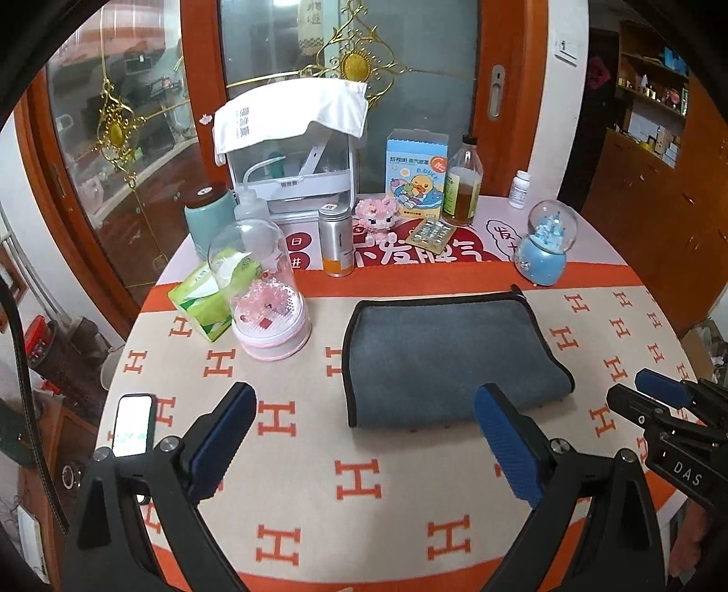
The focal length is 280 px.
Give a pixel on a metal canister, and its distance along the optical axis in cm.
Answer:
[337,242], 40.8 cm

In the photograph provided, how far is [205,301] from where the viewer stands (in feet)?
1.098

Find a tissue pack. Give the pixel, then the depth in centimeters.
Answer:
(200, 296), 33.9 centimeters

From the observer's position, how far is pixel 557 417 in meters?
0.279

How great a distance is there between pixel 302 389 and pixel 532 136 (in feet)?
2.663

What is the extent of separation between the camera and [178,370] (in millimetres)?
333

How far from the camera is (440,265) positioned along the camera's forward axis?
18.58 inches

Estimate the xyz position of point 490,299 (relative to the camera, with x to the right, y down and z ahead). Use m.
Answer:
(0.198, -0.014, 0.402)

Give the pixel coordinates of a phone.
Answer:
(132,426)

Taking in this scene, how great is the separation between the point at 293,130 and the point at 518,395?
0.511 meters

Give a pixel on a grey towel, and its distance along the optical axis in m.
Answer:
[446,355], 0.337 m

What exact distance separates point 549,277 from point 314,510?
19.45 inches

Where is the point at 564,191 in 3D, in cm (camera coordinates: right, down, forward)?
(219.0, -127.1, 224.7)

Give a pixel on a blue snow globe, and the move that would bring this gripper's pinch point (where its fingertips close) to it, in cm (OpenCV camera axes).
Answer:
[546, 246], offset (31.5, -14.1, 26.5)

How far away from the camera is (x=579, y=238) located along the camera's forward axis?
563mm

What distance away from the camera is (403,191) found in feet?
1.773

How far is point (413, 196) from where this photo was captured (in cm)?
54.4

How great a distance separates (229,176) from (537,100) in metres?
0.788

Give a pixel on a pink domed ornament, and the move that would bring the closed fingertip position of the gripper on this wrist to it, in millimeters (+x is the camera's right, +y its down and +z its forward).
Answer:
(269, 292), offset (-107, -54, 180)

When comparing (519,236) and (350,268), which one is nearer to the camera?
(350,268)

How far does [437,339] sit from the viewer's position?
35.6cm

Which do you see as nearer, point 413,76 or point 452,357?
point 452,357

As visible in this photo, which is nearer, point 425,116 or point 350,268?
point 350,268
